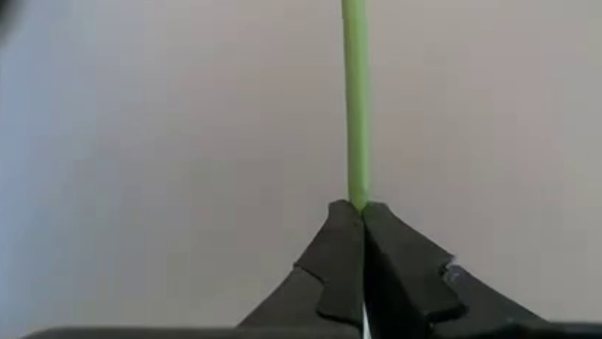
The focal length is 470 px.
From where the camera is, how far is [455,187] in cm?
17.1

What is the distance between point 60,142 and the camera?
0.545 ft

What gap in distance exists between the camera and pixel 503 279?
179mm

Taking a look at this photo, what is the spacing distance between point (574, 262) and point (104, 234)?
175 millimetres

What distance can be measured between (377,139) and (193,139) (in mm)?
65

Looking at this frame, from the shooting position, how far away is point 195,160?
16.9 centimetres

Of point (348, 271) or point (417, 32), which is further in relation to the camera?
point (417, 32)

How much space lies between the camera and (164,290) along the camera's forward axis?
180 millimetres

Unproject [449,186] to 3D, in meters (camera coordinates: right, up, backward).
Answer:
(0.054, -0.006, -0.171)

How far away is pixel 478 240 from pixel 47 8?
172mm

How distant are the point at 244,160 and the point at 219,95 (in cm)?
2.4

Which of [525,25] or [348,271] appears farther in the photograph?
[525,25]

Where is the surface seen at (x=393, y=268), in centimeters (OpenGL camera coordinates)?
(1.4, -1.5, -7.3)

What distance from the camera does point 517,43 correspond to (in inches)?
6.24

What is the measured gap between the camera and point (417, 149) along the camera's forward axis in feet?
0.550

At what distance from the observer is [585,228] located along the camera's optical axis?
0.572ft
